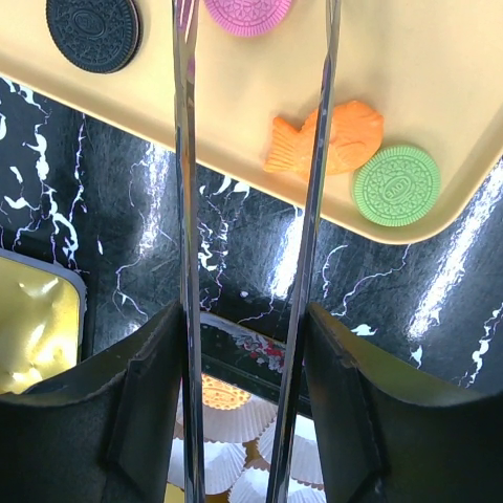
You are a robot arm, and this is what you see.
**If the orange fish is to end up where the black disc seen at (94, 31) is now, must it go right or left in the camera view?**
Left

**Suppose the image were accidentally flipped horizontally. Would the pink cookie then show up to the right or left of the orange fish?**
Right

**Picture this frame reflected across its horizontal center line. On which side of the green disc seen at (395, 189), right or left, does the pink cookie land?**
Left

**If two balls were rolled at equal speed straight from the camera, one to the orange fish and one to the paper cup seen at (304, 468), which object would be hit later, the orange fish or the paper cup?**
The paper cup

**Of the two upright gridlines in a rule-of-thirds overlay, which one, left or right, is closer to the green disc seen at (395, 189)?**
Right

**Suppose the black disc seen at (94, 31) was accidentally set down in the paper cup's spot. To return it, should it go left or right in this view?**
Left

